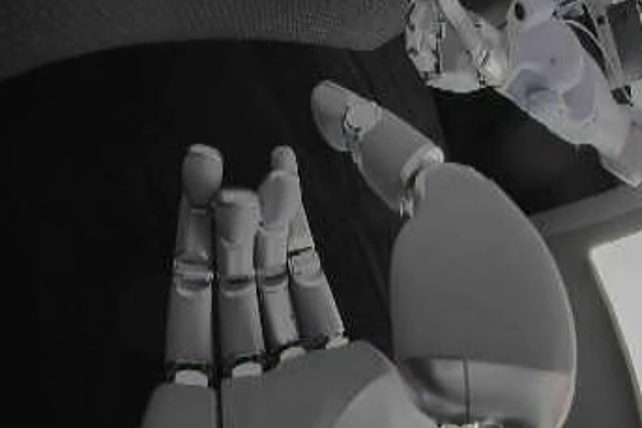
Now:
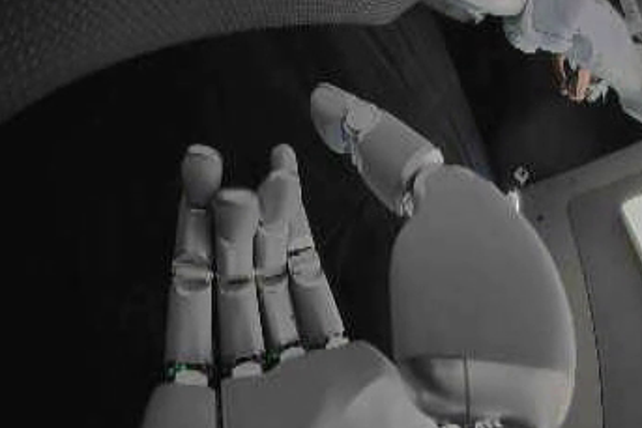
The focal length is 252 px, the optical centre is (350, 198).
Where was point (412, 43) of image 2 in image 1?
[394, 73]
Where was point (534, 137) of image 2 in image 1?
[506, 178]
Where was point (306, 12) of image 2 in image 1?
[280, 28]
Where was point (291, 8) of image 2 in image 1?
[263, 22]
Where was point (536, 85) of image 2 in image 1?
[512, 127]
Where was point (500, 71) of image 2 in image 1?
[478, 111]
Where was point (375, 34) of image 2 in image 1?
[357, 59]
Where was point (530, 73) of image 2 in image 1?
[507, 116]
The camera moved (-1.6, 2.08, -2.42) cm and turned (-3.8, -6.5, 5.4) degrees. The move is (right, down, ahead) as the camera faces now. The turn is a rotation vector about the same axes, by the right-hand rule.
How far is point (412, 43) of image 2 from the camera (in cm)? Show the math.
Match in image 1: (394, 73)
Lens distortion: too large to triangulate
Estimated depth ≈ 179.2 cm
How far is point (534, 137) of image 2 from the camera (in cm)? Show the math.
Match in image 1: (506, 178)
Lens distortion: too large to triangulate
Estimated depth ≈ 259.4 cm
